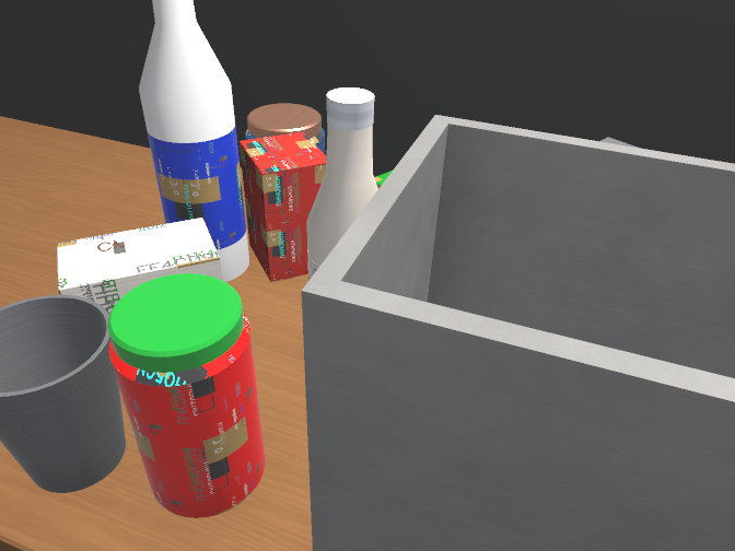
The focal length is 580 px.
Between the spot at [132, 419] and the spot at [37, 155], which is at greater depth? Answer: The spot at [37, 155].
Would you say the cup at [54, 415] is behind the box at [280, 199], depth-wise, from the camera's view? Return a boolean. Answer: False
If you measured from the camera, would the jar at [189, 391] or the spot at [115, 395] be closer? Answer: The jar at [189, 391].
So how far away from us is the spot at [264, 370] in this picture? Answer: Approximately 49.1 cm.
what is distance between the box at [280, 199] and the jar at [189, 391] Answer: Approximately 26.5 cm.
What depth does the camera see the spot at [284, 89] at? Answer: Approximately 92.6 cm.
